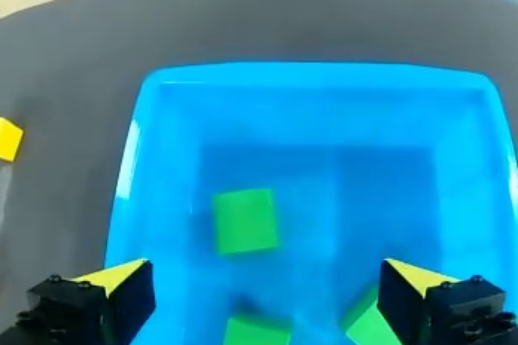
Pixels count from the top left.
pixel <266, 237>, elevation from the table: 1.3 inches.
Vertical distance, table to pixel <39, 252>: 0.0 inches.
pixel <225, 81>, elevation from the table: 2.8 inches.
